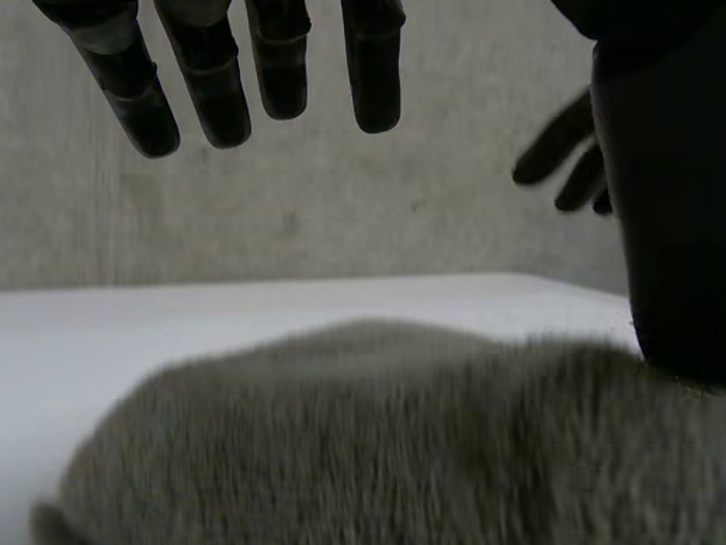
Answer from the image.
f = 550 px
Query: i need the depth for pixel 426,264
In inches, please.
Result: roughly 33.4 in
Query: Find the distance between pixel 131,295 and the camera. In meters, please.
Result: roughly 0.580 m
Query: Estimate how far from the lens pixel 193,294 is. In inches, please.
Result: roughly 24.0 in
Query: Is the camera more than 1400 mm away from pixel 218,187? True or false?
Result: false
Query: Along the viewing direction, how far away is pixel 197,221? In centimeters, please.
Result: roughly 64.2 cm
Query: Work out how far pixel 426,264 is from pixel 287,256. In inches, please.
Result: roughly 9.3 in
